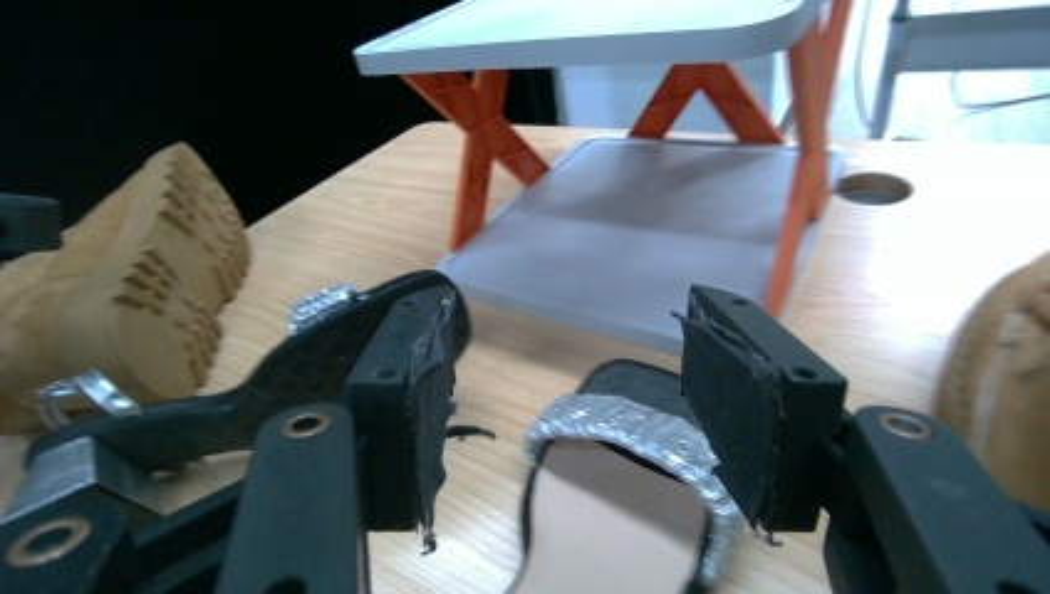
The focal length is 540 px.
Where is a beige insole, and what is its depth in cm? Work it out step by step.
Position in the image: (617, 516)
Endpoints: (530, 512), (699, 548)
Size in pixels = √((699 - 530)² + (548 - 512)²) = 173 px
Actual size ≈ 6.9 cm
Depth = focal length × actual size / size in pixels = 540 × 6.9 / 173 = 21.5 cm
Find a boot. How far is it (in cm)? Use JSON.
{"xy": [110, 303], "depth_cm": 31.6}
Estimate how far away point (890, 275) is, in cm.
31.8
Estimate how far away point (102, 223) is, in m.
0.405
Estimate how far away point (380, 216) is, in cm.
52.8
